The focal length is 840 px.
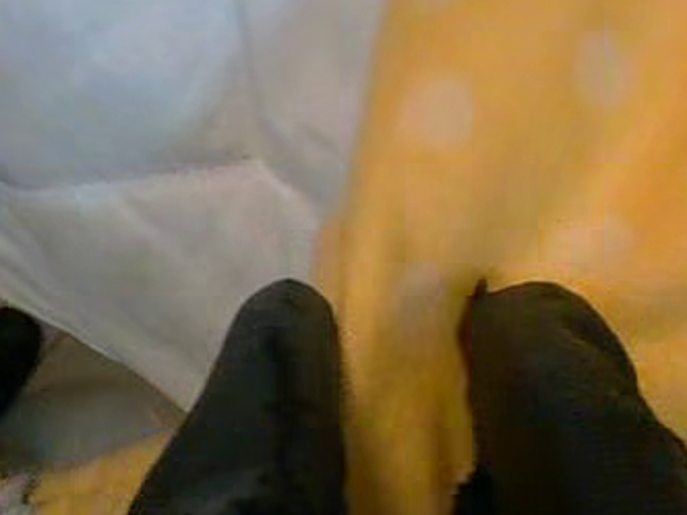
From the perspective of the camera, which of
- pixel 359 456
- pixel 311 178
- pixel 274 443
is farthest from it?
pixel 311 178

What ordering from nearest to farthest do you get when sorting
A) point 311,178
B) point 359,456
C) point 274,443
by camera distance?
point 274,443, point 359,456, point 311,178

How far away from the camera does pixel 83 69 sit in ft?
0.623

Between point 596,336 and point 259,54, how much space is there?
4.51 inches

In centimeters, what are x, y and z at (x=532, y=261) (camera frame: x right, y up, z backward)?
(2.2, 0.0, -9.7)

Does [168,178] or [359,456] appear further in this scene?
[168,178]

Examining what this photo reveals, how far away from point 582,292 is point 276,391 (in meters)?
0.042

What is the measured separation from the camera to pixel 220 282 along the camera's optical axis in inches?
7.77

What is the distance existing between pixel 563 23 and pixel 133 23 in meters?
0.111

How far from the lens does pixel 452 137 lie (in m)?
0.099

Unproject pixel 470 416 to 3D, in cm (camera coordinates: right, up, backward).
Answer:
(1.3, -1.7, -8.7)

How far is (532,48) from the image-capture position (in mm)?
103

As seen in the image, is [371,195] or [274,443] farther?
[371,195]

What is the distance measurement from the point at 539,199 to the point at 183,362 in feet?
0.488

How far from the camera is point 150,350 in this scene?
0.234 m

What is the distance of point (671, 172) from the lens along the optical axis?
10.1cm

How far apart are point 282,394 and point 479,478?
21 millimetres

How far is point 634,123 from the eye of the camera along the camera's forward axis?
0.334 ft

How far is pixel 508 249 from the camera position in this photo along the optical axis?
3.82 inches

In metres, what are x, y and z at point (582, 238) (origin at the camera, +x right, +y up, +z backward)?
(0.028, 0.002, -0.098)

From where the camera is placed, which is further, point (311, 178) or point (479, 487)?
point (311, 178)

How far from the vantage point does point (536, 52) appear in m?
0.103

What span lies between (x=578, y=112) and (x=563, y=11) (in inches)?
0.54
